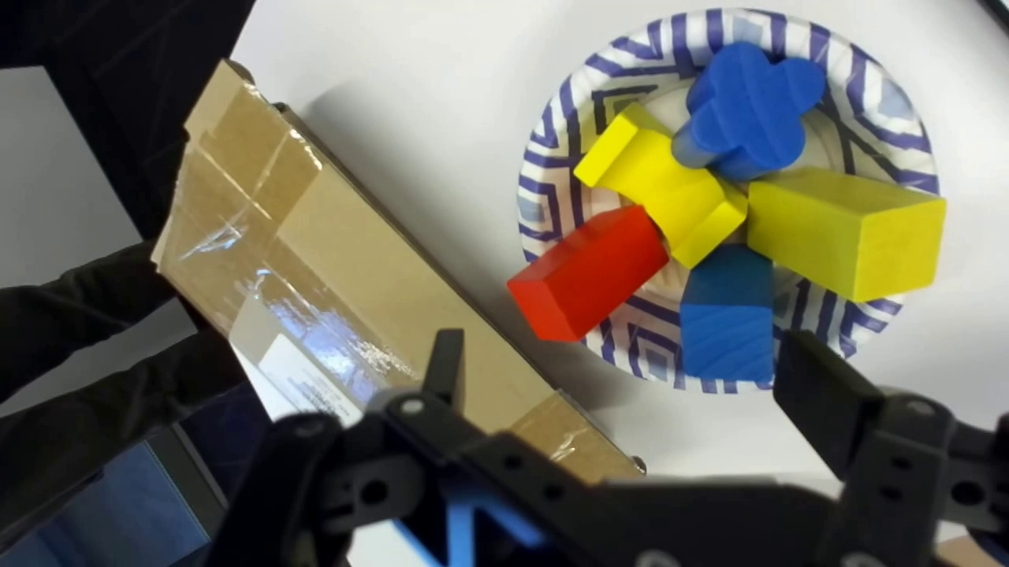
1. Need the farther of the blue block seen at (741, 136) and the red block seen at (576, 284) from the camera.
the red block
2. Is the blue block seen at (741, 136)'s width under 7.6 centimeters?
yes
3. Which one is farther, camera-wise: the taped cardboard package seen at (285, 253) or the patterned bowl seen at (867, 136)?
the taped cardboard package
